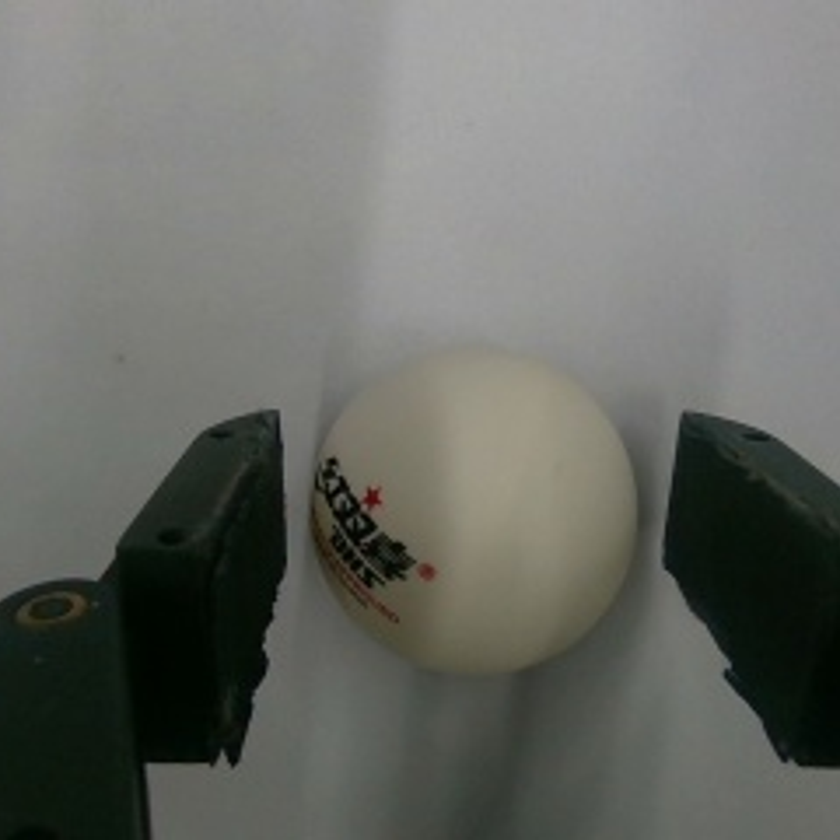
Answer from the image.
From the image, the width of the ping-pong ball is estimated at 3.2 centimetres.
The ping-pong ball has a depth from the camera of 6.7 centimetres.
